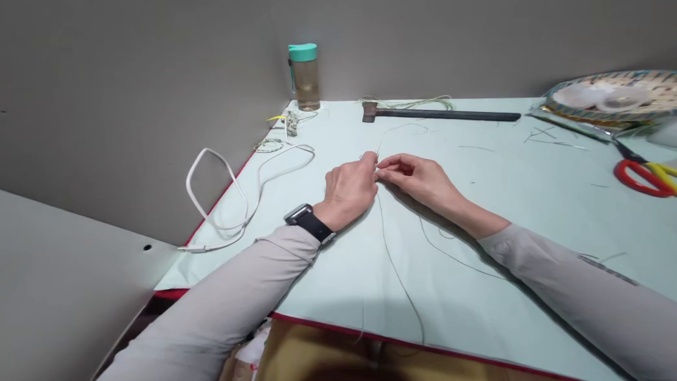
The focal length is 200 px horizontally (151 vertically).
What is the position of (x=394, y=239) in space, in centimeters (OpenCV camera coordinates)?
(7.0, 8.2, 28.8)

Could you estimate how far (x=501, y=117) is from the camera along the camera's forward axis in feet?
1.552

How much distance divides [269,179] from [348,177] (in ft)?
0.522

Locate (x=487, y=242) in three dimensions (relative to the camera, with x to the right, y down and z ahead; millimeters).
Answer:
(161, 73, 258)

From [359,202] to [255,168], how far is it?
222 millimetres

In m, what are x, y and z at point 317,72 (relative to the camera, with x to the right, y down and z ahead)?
(-0.050, -0.368, 0.443)

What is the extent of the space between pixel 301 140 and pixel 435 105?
0.364 metres

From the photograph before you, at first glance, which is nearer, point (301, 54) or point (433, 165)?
point (433, 165)

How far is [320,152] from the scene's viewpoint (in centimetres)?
40.3

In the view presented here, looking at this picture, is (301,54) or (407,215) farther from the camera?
(301,54)

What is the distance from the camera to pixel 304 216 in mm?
239

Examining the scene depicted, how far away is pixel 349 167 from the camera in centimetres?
27.1

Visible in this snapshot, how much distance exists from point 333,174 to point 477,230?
0.185 metres

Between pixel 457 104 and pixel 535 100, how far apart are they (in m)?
0.163

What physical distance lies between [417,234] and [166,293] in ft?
1.071

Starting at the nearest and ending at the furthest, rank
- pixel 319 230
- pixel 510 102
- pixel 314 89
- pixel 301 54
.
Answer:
pixel 319 230, pixel 301 54, pixel 314 89, pixel 510 102

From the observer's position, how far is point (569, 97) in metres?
0.447

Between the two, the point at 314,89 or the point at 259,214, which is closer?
the point at 259,214

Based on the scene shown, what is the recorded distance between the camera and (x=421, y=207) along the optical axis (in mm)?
322

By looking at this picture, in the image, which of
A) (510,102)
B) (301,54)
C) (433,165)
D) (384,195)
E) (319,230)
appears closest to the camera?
(319,230)

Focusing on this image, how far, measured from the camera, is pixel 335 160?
0.393m

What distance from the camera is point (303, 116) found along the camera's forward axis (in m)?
0.496

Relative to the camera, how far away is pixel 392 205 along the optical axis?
0.321 metres
